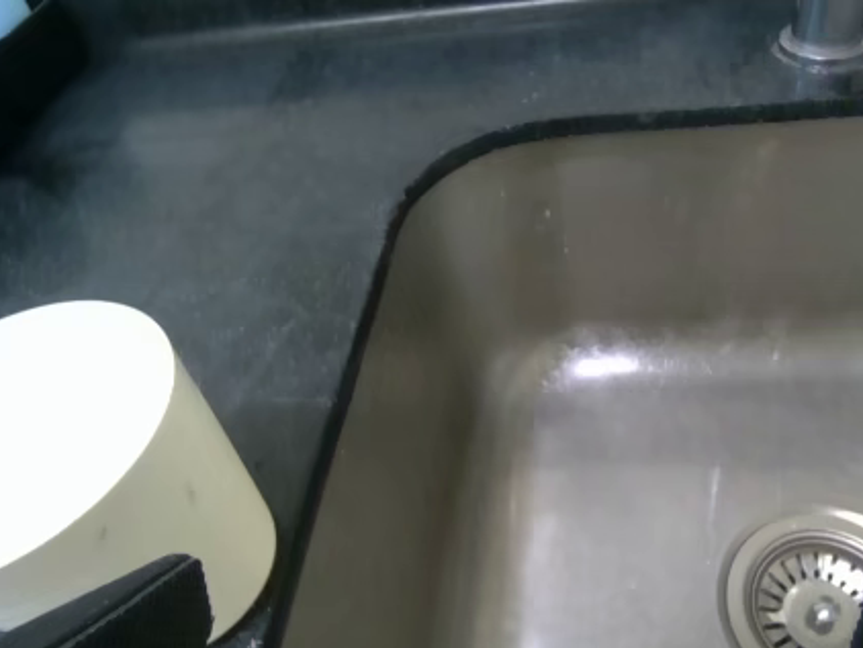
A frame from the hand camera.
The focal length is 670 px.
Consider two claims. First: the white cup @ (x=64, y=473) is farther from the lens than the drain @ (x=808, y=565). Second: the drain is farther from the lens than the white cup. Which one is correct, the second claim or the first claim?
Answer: The second claim
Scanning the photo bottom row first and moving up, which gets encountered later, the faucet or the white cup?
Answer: The faucet
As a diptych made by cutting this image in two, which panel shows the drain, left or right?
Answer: Right
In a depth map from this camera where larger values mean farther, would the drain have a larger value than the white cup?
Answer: Yes
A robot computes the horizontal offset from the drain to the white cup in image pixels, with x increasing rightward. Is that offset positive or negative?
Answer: Negative
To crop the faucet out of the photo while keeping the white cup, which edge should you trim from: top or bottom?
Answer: Top
